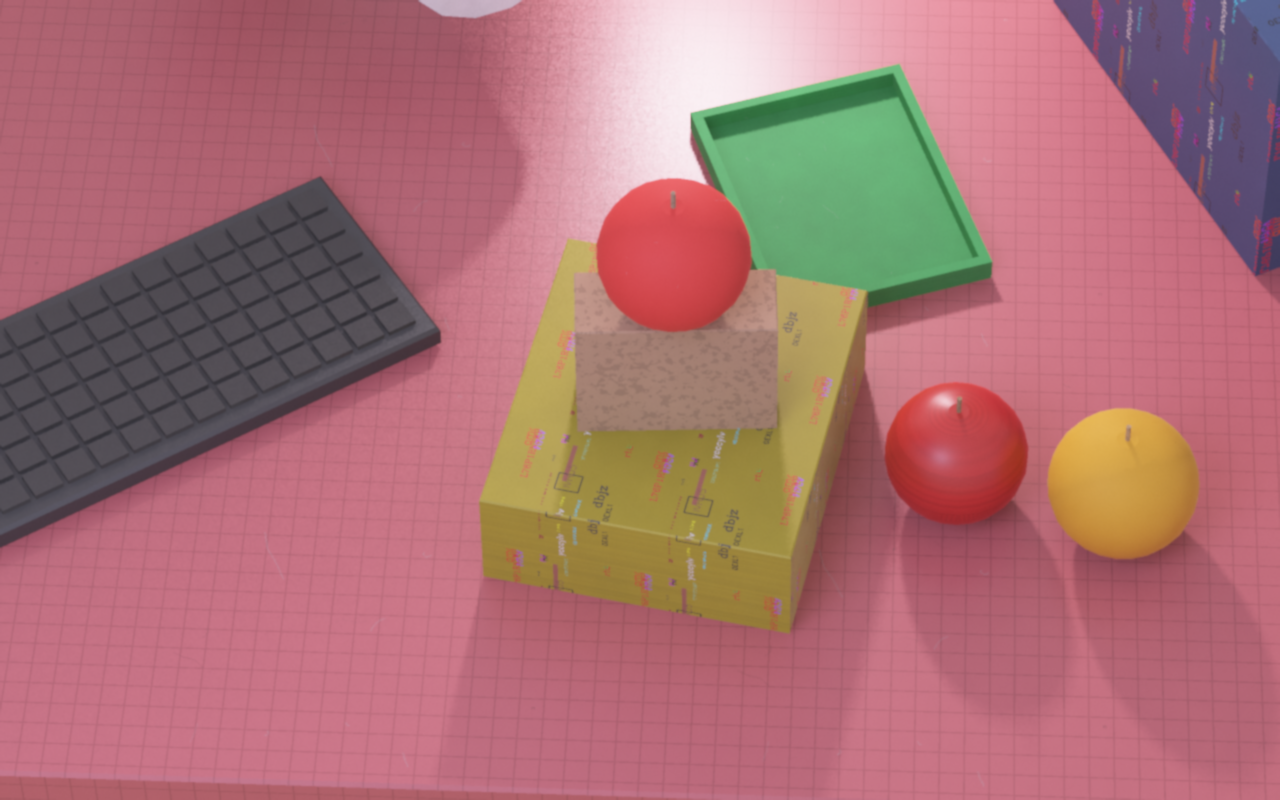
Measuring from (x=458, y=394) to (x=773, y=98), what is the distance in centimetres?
26.1

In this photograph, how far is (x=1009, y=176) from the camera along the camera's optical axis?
110.68 inches

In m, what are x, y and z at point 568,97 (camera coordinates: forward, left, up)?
(2.853, 0.039, 0.167)

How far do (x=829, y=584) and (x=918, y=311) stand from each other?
190mm

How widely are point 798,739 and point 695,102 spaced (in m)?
0.436

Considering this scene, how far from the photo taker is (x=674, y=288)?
2.510 meters

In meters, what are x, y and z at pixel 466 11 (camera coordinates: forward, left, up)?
(2.814, 0.094, 0.212)

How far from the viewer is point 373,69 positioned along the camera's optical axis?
2.868 m

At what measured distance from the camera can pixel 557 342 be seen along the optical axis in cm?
265.7

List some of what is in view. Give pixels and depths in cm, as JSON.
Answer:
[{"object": "keyboard", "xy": [192, 351], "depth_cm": 271.6}]

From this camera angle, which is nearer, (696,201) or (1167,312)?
(696,201)

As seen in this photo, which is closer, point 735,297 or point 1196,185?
point 735,297

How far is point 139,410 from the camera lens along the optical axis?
269.0 centimetres

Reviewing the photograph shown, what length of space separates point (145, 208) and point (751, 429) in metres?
0.392

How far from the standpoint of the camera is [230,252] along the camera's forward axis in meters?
2.762

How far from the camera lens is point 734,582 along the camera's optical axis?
2591mm

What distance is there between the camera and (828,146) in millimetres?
2823
